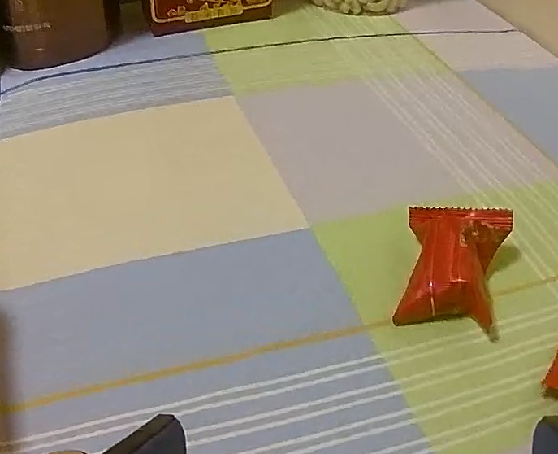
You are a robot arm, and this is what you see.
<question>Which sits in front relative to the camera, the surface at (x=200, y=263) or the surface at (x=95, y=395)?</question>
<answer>surface at (x=95, y=395)</answer>
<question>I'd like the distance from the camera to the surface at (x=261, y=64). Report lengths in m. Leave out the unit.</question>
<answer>0.460</answer>
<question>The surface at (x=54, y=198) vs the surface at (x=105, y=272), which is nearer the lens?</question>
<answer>surface at (x=105, y=272)</answer>
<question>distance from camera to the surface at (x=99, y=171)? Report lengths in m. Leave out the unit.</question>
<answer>0.359</answer>
